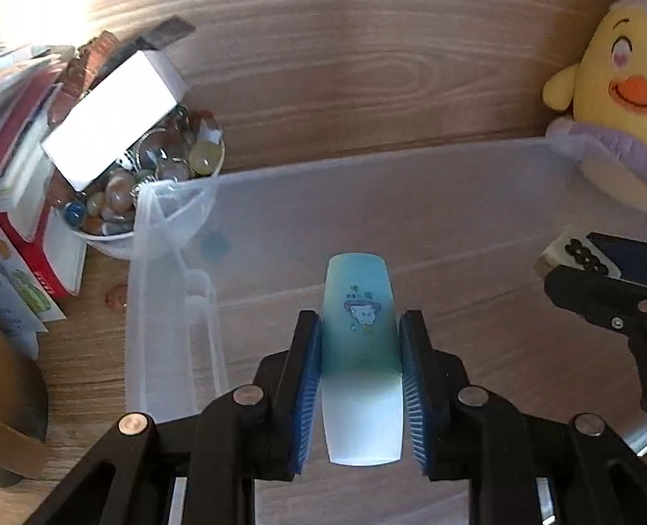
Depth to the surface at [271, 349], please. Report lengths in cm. 18.9 centimeters
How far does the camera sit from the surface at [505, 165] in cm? 18.8 centimeters
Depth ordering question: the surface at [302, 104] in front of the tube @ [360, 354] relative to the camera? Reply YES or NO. NO
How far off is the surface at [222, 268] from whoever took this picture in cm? 20.0 centimeters
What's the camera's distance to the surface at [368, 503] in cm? 14.3 centimeters
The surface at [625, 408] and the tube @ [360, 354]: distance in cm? 17.3 centimeters
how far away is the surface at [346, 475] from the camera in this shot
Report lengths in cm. 15.1 centimeters
